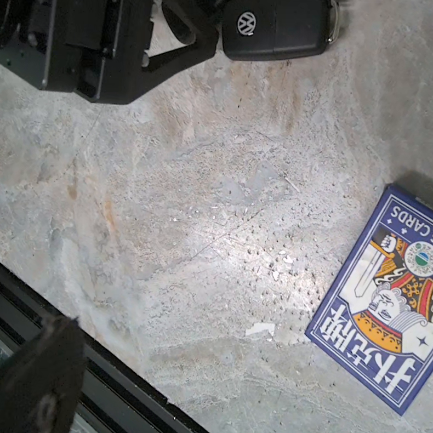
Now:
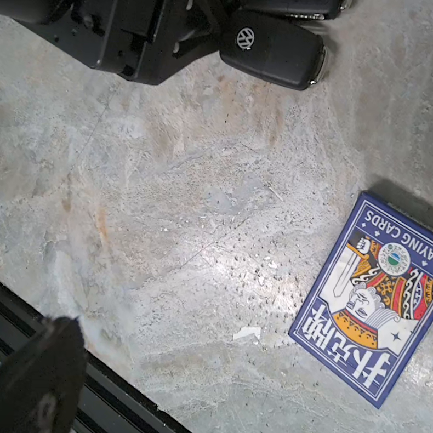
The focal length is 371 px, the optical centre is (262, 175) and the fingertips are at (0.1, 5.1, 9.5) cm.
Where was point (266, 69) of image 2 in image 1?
[283, 49]
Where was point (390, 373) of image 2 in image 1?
[415, 379]
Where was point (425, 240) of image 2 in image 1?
out of view
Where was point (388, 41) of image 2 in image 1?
[419, 19]
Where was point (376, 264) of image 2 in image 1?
[402, 264]
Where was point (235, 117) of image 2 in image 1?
[249, 101]
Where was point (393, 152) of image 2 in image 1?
[422, 142]
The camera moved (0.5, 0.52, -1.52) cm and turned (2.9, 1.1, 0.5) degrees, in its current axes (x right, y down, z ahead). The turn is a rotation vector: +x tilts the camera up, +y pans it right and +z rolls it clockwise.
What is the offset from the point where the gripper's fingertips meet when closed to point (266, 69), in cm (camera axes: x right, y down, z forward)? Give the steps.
In image 1: (283, 49)
Lens distortion: small, but non-square pixels can throw off triangulation
Depth ≈ 22.7 cm
Right of the camera ≈ 0.3 cm
Down from the camera ≈ -6.0 cm
Offset = (right, down, depth) - fingertips = (0.3, -6.0, 22.7) - (0.1, 5.1, 9.5) = (0.2, -11.1, 13.2) cm
Between the fingers? no
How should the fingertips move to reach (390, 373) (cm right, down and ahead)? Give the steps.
In image 1: (415, 379)
Lens distortion: small
Corrected for the turn = (415, 379) rotated by (-2.9, -1.1, -0.5) degrees = (413, 401)
Shift in y = 401 - 373 = 28 px
Pixels from centre = 401 - 175 = 226 px
Depth = (focal length · move down - pixels from centre · move ahead) / shift = (371 · 0.52 - 226 · (-1.52)) / 28 = (192.92 - (-343.52)) / 28 = 536.44 / 28 = 19.2 cm
Right of the camera ≈ 6.6 cm
Down from the camera ≈ 9.6 cm
Offset = (right, down, depth) - fingertips = (6.6, 9.6, 19.2) - (0.1, 5.1, 9.5) = (6.5, 4.5, 9.7) cm
Between the fingers? no
